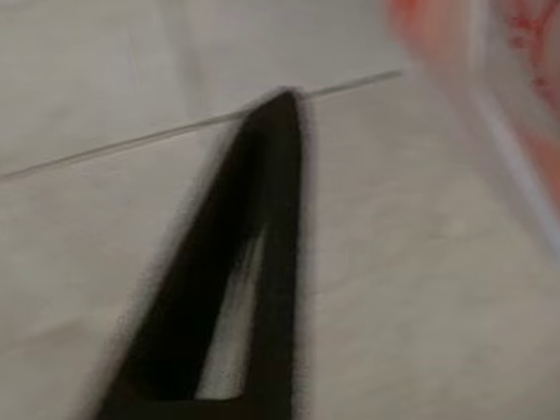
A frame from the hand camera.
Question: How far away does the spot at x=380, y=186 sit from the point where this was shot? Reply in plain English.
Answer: Along the camera's viewing axis, the spot at x=380, y=186 is 17.3 in out.

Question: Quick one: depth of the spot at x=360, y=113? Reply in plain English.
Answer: The estimated depth of the spot at x=360, y=113 from the camera is 16.5 in.

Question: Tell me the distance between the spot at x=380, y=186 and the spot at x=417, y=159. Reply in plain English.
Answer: Measured in 3D, the distance from the spot at x=380, y=186 to the spot at x=417, y=159 is 0.9 in.

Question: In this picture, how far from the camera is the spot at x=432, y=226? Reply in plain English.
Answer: From the lens, the spot at x=432, y=226 is about 18.1 in away.

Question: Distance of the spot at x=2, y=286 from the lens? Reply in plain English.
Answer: The camera is separated from the spot at x=2, y=286 by 16.4 in.

